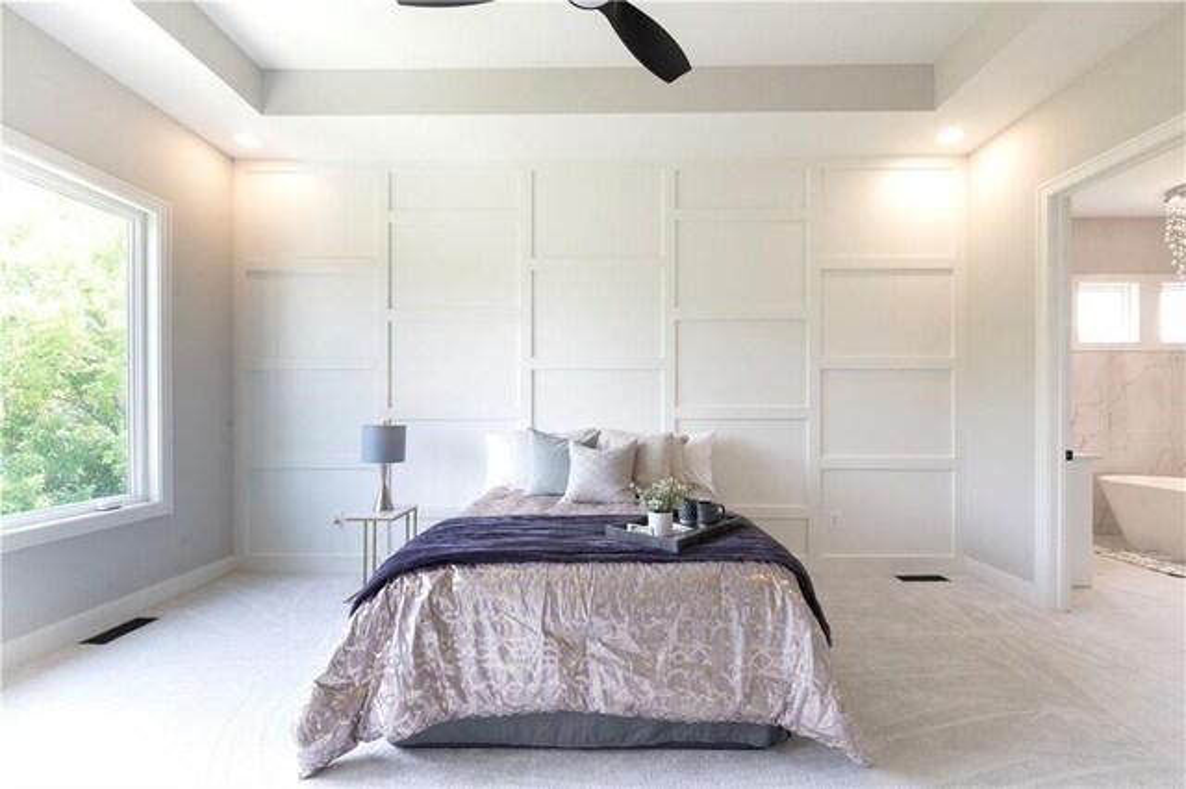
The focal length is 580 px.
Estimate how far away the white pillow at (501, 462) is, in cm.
388.1
